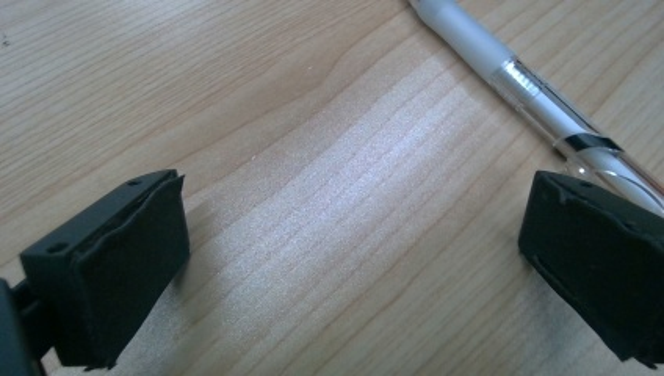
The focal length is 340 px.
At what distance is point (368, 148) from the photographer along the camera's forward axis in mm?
109

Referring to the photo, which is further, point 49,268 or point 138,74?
point 138,74

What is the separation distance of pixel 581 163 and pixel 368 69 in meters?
0.074

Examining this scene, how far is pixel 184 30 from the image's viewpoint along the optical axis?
0.127m

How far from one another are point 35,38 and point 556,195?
6.94 inches

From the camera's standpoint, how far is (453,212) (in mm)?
101

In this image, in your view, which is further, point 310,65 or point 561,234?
point 310,65

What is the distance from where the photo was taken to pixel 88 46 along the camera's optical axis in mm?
124

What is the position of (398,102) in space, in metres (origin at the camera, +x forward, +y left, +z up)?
(0.116, -0.023, 0.029)

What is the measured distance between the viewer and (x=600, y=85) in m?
0.119

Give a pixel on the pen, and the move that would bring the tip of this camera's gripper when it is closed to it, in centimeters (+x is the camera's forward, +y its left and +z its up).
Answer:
(517,83), offset (-0.5, -5.0, 4.1)

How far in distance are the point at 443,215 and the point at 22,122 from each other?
13.9 centimetres

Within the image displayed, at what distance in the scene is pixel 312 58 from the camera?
123mm

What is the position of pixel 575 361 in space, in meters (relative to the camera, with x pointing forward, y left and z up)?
(0.086, -0.062, -0.044)

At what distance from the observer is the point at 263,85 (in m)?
0.118

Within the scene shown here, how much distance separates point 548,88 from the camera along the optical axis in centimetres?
10.8

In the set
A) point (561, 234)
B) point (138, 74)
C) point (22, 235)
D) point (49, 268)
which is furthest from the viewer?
point (138, 74)

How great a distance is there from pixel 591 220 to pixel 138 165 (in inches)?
4.69
